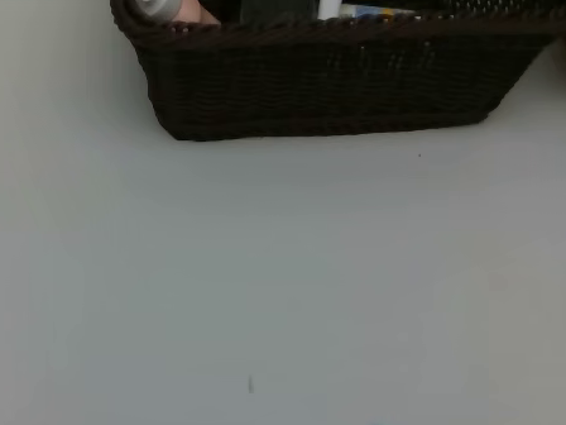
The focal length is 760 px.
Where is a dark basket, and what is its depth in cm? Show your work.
Location: (330, 84)
Opposite edges: (140, 65), (529, 65)
Size in the image = 529 - 140 = 389 px
Actual size ~ 22.9 cm
Depth = focal length * actual size / size in the image = 760 * 22.9 / 389 = 44.7 cm
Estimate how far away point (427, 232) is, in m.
0.490
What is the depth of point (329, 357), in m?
0.436
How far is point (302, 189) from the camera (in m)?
0.512
